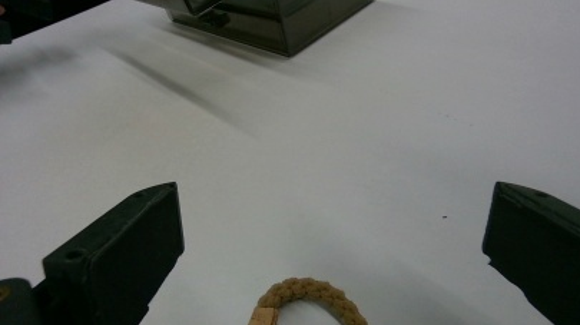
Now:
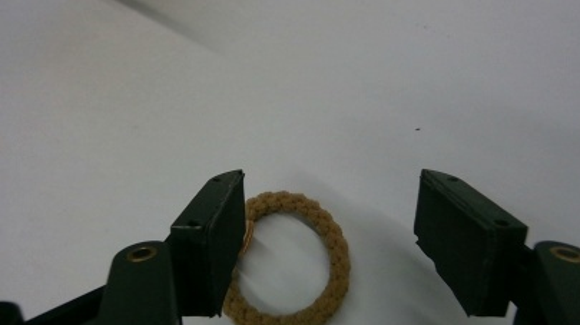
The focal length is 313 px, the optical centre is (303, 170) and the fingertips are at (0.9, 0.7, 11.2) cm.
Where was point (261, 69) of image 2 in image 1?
[291, 152]
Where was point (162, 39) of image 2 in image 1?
[203, 122]
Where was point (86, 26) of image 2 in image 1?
[140, 109]
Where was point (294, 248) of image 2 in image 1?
out of view
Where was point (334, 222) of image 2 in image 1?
[360, 316]
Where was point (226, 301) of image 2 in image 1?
out of view
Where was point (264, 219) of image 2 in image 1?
[289, 307]
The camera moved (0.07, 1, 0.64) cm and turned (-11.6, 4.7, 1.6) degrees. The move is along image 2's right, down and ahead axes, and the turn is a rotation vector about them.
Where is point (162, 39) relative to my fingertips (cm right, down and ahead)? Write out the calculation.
Match in image 1: (203, 122)
Lens distortion: small, but the shift is too small to rely on once the turn is undone
Depth by eye ≈ 21.7 cm
Right of the camera = (x − centre x) × depth ÷ focal length = (162 − 303) × 21.7 ÷ 313 = -9.8 cm
Down from the camera = (y − centre y) × depth ÷ focal length = (39 − 170) × 21.7 ÷ 313 = -9.1 cm
Offset = (right, down, depth) − fingertips = (-9.8, -9.1, 21.7) − (0.9, 0.7, 11.2) = (-10.7, -9.8, 10.5) cm
Would the fingertips close on that exact spot? no
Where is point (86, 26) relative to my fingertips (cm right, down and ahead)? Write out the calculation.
Match in image 1: (140, 109)
Lens distortion: small, but the shift is too small to rely on once the turn is undone
Depth by eye ≈ 23.9 cm
Right of the camera ≈ -16.8 cm
Down from the camera ≈ -11.1 cm
Offset = (right, down, depth) − fingertips = (-16.8, -11.1, 23.9) − (0.9, 0.7, 11.2) = (-17.7, -11.8, 12.7) cm
Would the fingertips close on that exact spot? no
